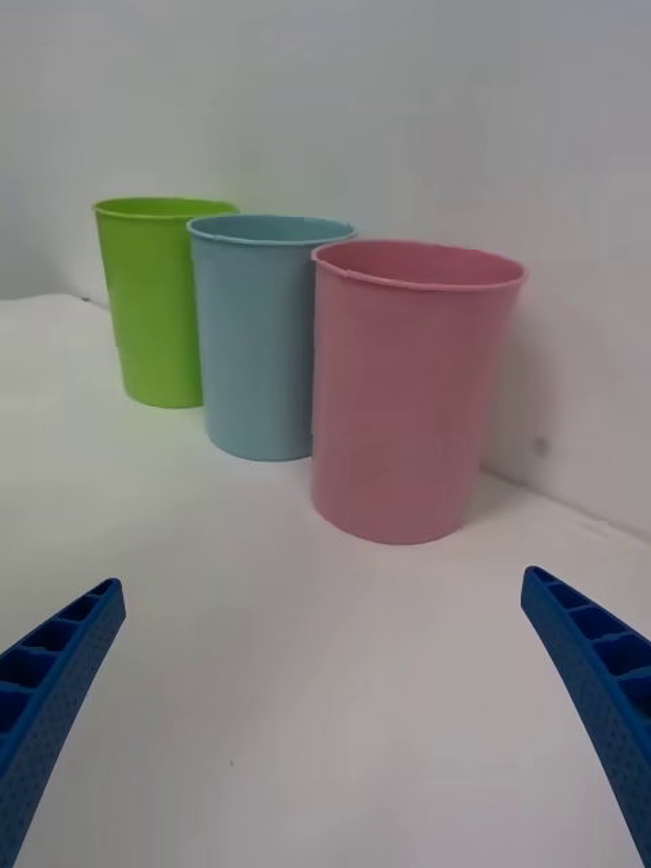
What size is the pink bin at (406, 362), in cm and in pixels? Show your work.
Actual size ≈ 26.3 cm
Opposite edges: (419, 243), (419, 541)
Size in pixels = 541 - 243 = 298 px
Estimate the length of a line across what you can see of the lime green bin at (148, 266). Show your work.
Actual size ≈ 26.6 cm
Opposite edges: (166, 198), (166, 406)
Size in pixels = 406 - 198 = 208 px
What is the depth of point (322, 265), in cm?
38.2
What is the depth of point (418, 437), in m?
0.403
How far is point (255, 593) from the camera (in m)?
0.401
